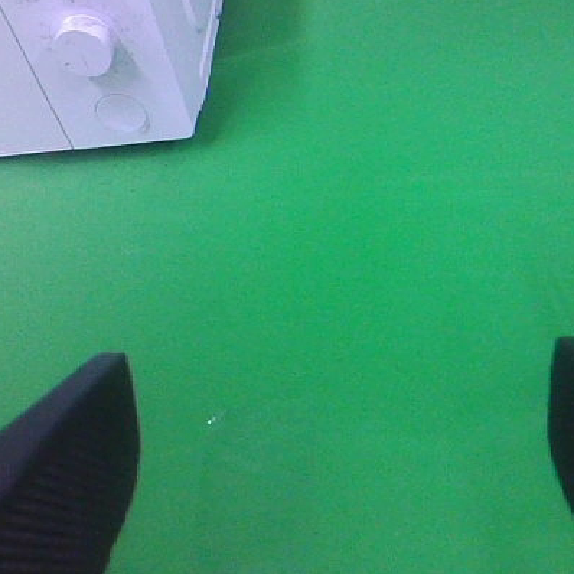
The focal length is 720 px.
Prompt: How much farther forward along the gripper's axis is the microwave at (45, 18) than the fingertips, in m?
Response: 0.372 m

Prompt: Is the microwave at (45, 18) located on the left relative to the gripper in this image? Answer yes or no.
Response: yes

